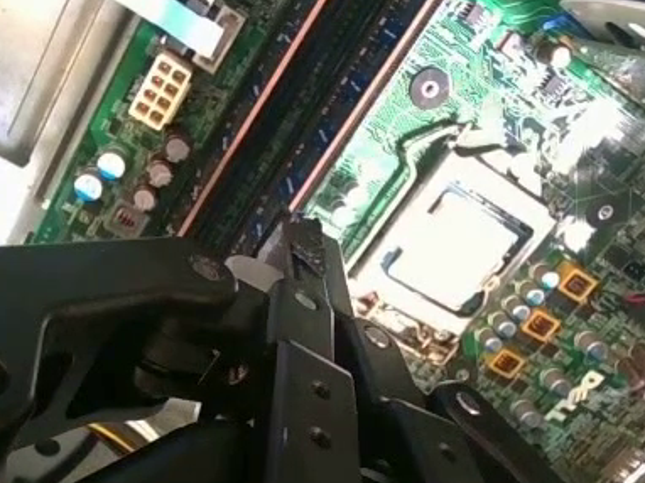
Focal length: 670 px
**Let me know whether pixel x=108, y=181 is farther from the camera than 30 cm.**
No.

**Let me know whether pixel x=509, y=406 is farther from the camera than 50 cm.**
No.

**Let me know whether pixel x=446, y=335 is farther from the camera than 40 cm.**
No.

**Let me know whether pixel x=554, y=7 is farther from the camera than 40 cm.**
No.

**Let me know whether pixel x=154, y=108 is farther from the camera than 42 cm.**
No.

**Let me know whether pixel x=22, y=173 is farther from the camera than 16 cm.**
Yes.

